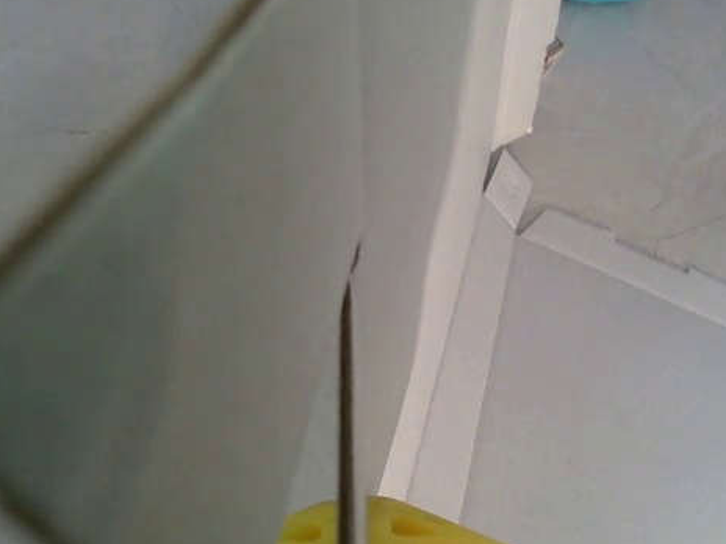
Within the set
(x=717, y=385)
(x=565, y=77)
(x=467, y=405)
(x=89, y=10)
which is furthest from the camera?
(x=565, y=77)

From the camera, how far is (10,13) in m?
0.287

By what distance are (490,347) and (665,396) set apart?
8.0cm

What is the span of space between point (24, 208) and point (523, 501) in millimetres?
225

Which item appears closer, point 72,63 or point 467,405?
point 467,405

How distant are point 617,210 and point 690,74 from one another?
129 mm

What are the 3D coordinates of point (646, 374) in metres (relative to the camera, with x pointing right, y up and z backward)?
(0.123, -0.044, -0.265)

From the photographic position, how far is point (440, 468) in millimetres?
224

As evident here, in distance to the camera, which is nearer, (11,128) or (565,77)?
(11,128)

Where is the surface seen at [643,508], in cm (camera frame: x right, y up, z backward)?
(10.9, -9.2, -23.5)

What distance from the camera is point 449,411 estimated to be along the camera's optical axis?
0.775 ft

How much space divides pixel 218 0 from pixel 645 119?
9.36 inches

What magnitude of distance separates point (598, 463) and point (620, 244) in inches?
4.32

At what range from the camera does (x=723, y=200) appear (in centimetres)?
32.7

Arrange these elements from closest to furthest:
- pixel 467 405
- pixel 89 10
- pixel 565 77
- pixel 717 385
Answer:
pixel 467 405
pixel 717 385
pixel 89 10
pixel 565 77

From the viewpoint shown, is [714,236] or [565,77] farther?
[565,77]

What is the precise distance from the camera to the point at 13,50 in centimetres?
27.8

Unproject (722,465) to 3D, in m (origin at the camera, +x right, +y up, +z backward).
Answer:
(0.149, -0.080, -0.252)

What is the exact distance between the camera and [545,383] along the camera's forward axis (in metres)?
0.253

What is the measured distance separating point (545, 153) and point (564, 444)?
0.487 feet

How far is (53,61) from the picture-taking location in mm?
279

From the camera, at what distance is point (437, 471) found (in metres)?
0.223

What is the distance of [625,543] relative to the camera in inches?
8.94
